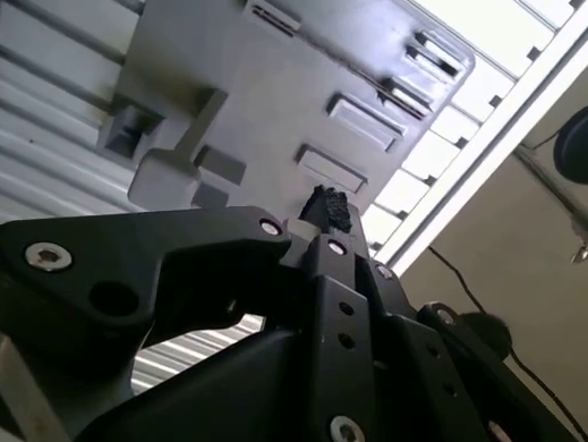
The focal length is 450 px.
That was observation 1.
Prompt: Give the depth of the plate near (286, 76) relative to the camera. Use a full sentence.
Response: Measured from the camera, the plate near (286, 76) is 32.6 cm away.

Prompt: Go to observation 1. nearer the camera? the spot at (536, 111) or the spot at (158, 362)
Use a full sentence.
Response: In the comparison between the spot at (536, 111) and the spot at (158, 362), the closer to the camera is the spot at (536, 111).

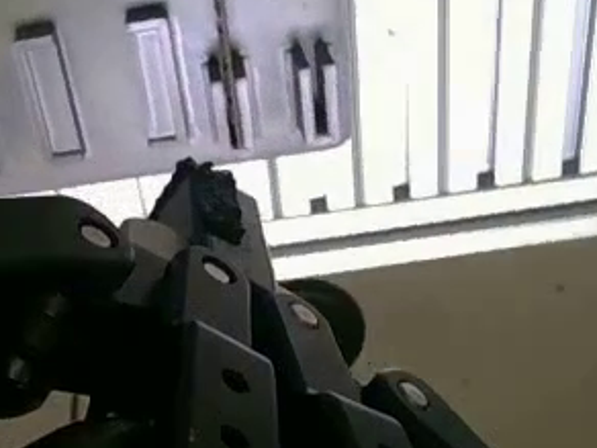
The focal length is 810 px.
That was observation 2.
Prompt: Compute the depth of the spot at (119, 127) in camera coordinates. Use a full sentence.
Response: The camera's distance to the spot at (119, 127) comes out to 35.0 cm.

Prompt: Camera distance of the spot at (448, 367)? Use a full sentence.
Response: Measured from the camera, the spot at (448, 367) is 151.9 cm away.

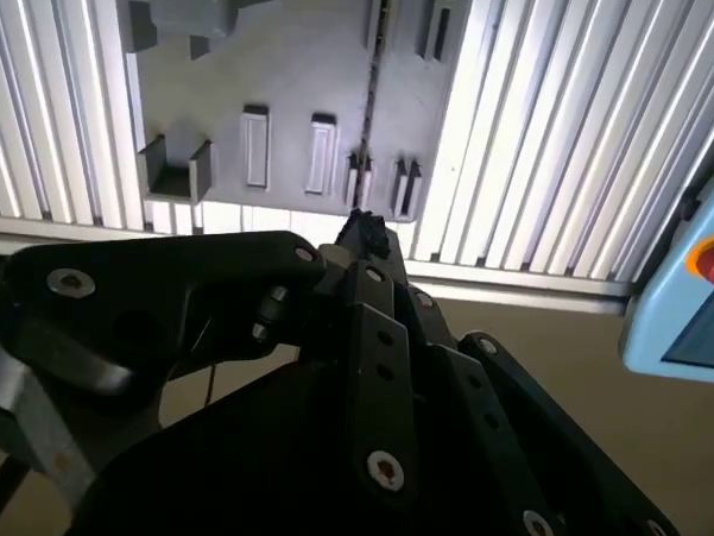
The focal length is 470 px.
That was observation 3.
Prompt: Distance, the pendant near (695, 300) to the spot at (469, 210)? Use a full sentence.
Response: distance from the pendant near (695, 300) to the spot at (469, 210) is roughly 19.5 cm

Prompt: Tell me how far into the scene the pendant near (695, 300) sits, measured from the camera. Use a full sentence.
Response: The camera is separated from the pendant near (695, 300) by 37.6 cm.

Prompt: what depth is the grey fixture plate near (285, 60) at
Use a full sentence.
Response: The camera's distance to the grey fixture plate near (285, 60) comes out to 30.4 cm.

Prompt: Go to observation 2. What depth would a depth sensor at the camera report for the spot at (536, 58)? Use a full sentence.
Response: The spot at (536, 58) is at a depth of 37.3 cm.

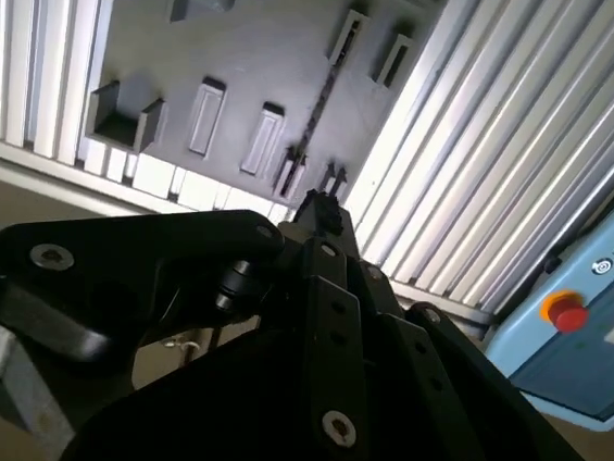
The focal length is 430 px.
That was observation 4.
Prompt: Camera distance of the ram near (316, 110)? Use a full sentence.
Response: The ram near (316, 110) has a depth from the camera of 32.9 cm.

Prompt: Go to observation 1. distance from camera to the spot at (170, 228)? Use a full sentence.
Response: The spot at (170, 228) is at a depth of 9.1 cm.

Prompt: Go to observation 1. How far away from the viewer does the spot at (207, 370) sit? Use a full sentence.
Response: The camera sees the spot at (207, 370) at a depth of 7.1 cm.

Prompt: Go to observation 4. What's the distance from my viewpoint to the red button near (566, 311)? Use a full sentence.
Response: The distance between the lens and the red button near (566, 311) is 36.5 cm.

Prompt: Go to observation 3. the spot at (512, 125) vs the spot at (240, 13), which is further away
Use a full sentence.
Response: Comparing the spot at (240, 13) and the spot at (512, 125), the more distant object is the spot at (512, 125).

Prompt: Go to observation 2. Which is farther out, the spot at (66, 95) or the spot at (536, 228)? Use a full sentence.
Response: As for the spot at (66, 95) and the spot at (536, 228), the farther away is the spot at (536, 228).

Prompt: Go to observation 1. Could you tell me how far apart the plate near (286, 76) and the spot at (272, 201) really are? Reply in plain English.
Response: Straight-line distance, the plate near (286, 76) to the spot at (272, 201): 10.5 cm.

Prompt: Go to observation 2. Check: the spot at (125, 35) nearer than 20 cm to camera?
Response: no

